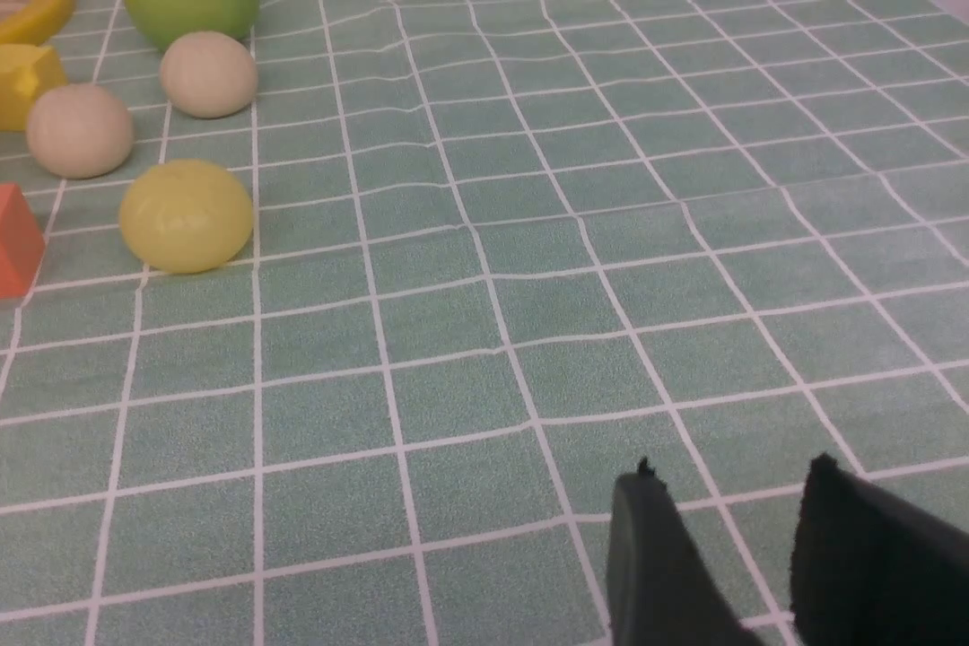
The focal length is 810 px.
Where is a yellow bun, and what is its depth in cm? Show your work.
Location: (186, 215)
Opposite edges: (119, 222), (252, 210)
Span in the image = √((252 − 119)² + (222 − 210)²) = 134 px
Real span ≈ 5.5 cm
Distance = focal length × real span / span in the image = 810 × 5.5 / 134 = 33.2 cm
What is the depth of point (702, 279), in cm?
32.4
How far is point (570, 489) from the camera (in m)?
0.254
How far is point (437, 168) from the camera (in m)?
0.402
